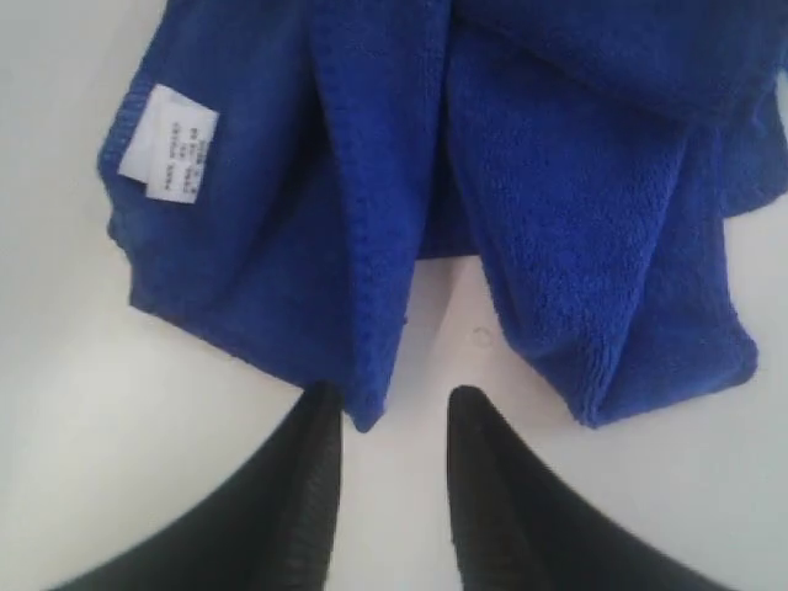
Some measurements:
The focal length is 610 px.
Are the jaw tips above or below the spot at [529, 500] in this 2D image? above
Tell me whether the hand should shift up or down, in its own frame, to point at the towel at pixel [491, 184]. up
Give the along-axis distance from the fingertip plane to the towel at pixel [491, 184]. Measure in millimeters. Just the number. 53
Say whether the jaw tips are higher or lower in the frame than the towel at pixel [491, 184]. lower
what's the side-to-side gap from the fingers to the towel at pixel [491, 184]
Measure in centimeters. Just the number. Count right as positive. +2.7
